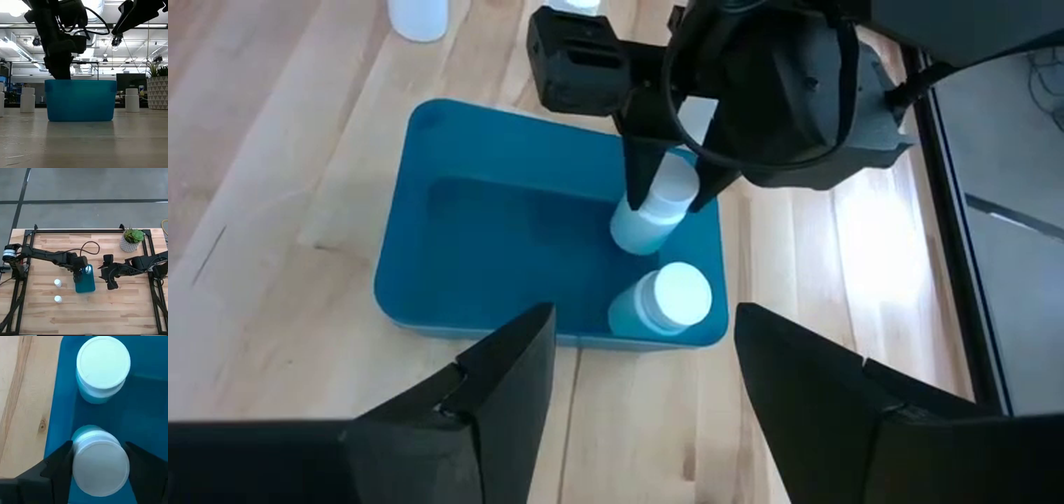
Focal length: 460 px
Prompt: So is the basket at (470, 230) further from the camera than 10 centimetres, would you say?
Response: yes

Prompt: So is the spot at (1012, 354) further from the camera than 100 centimetres, would you say?
Response: yes

Prompt: So is the spot at (485, 478) further from the camera than 11 centimetres, would you say?
Response: no

Prompt: So is the spot at (830, 86) further from the camera than 8 centimetres, would you say?
Response: yes

Prompt: So is the spot at (1037, 325) further from the camera than 330 centimetres, would you say?
Response: no

Prompt: So is the spot at (461, 384) further from the camera than 10 centimetres, would you say?
Response: no

